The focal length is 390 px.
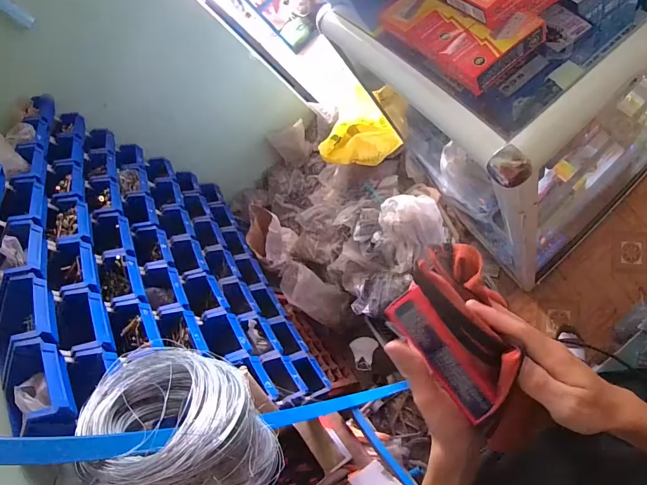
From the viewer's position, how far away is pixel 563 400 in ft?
0.725

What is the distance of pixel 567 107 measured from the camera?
30.3cm

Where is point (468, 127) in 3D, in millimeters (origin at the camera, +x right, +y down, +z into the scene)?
(137, -114, 350)

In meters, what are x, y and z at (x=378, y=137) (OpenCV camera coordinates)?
(0.204, -0.406, 1.466)

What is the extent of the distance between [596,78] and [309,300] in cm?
129.7

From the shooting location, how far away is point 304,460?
2.605 ft

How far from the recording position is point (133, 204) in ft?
3.865

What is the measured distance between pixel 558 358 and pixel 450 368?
0.091 metres

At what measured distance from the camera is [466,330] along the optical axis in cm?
25.7

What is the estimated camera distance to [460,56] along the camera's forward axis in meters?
0.334

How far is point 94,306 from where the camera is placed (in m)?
0.740

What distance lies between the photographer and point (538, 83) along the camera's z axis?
440 mm

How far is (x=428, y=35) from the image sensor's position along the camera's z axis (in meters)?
0.360

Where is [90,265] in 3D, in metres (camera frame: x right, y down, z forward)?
(-0.570, 0.051, 0.812)
